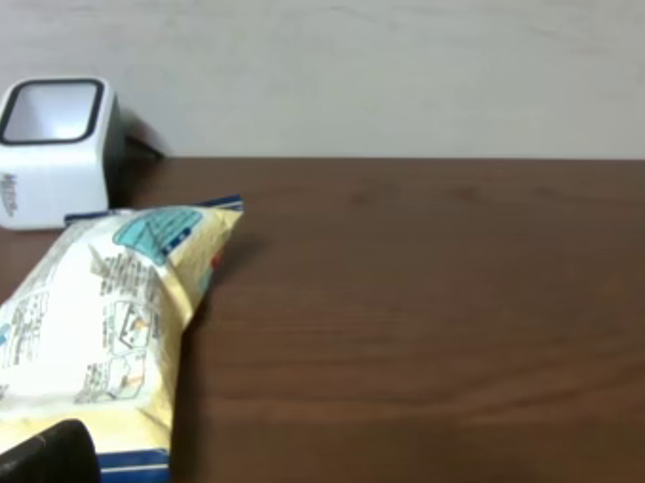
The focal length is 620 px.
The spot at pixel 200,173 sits 0.593 m from the camera.
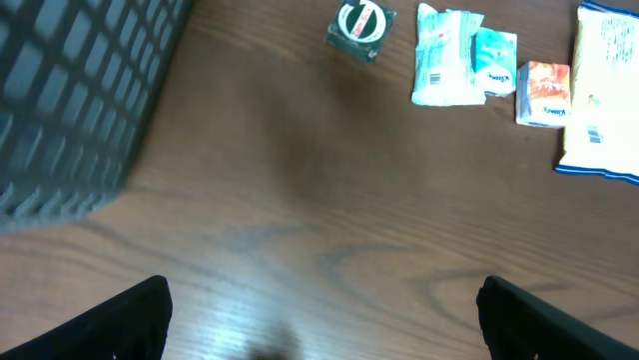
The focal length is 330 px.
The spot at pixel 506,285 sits 0.084 m from the camera.
